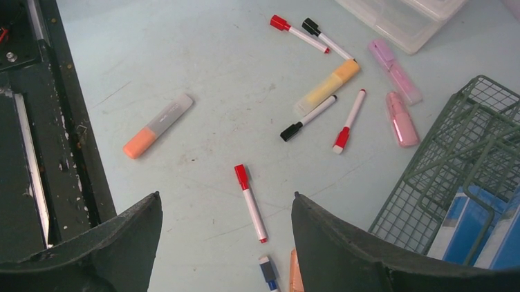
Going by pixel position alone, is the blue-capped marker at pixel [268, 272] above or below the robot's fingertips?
Below

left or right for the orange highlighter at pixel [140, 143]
Left

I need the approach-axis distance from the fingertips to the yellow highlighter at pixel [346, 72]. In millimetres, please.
300 millimeters

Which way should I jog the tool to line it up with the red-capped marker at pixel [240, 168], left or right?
Right

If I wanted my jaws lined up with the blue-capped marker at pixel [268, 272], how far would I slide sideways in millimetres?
Right by 49 millimeters

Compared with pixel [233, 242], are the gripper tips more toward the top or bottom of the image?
Top

